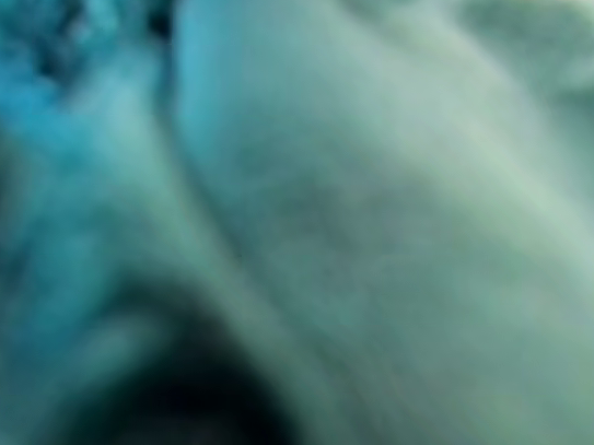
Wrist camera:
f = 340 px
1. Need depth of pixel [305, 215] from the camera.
2.6 in
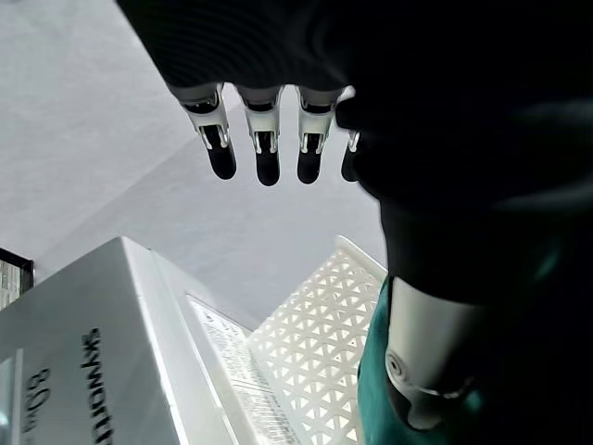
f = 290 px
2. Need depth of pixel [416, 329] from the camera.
3.1 in
